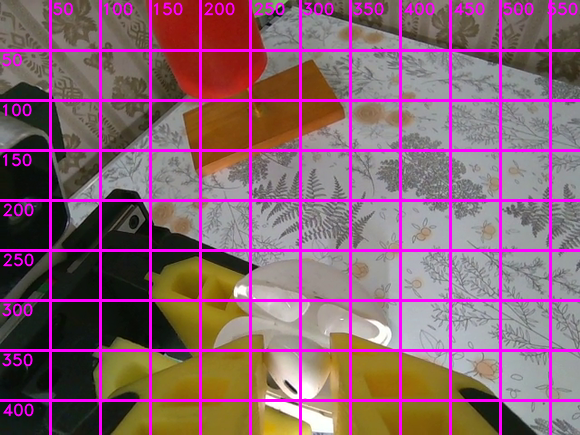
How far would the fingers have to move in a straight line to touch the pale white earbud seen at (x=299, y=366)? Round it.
The pale white earbud seen at (x=299, y=366) lies roughly 1 cm from the fingertips.
